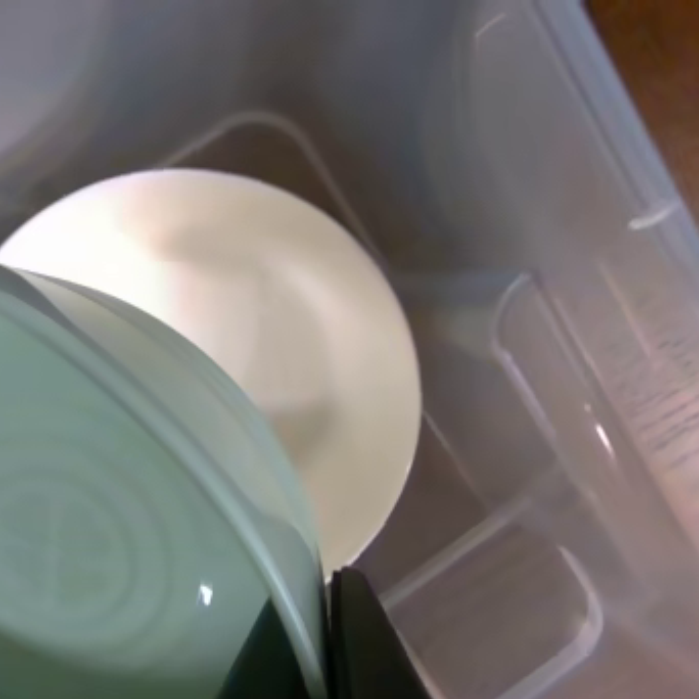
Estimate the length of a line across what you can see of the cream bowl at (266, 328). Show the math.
Actual size ≈ 12.1 cm
Opposite edges: (105, 181), (408, 469)
Size in the image = √((408 − 105)² + (469 − 181)²) = 418 px
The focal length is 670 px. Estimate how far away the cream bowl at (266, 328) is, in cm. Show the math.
Distance from the camera = focal length × actual size ÷ size in the image = 670 × 12.1 ÷ 418 = 19.4 cm
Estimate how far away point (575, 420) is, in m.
0.253
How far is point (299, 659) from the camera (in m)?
0.068
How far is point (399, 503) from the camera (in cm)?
24.5
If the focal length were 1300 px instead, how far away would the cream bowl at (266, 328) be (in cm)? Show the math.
Distance from the camera = focal length × actual size ÷ size in the image = 1300 × 12.1 ÷ 418 = 37.6 cm
